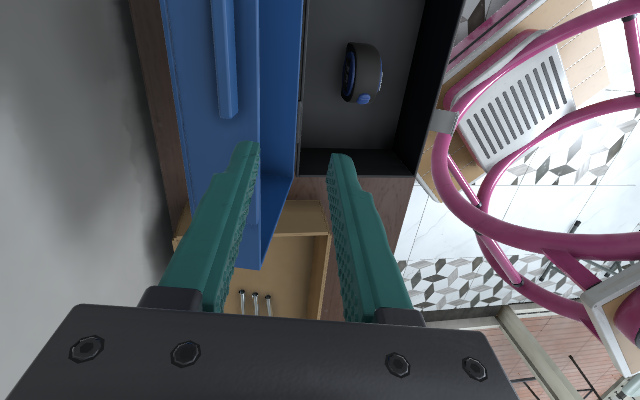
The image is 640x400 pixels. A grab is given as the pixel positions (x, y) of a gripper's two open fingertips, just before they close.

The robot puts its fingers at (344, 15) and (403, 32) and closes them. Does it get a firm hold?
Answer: No

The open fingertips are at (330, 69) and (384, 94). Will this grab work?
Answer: Yes

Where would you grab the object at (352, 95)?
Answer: [[351, 38], [369, 107]]

